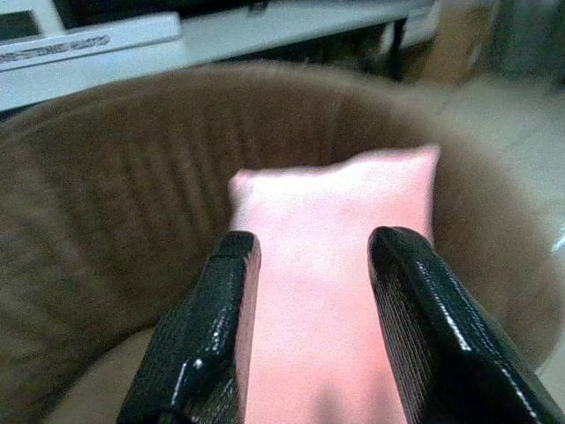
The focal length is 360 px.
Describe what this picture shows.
Two black gripper fingers are positioned around a piece of pink material on a rounded brown cushioned seat, with a table edge and a pale floor blurred in the background.
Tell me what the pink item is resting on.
a brown cushioned seat
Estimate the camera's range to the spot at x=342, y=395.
~30.1 centimeters
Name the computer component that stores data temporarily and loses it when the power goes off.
RAM
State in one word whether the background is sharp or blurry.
blurry
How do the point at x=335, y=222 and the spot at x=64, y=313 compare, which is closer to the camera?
The point at x=335, y=222
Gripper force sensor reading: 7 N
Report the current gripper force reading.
7 N
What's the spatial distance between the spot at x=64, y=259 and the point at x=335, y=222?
~37.8 centimeters
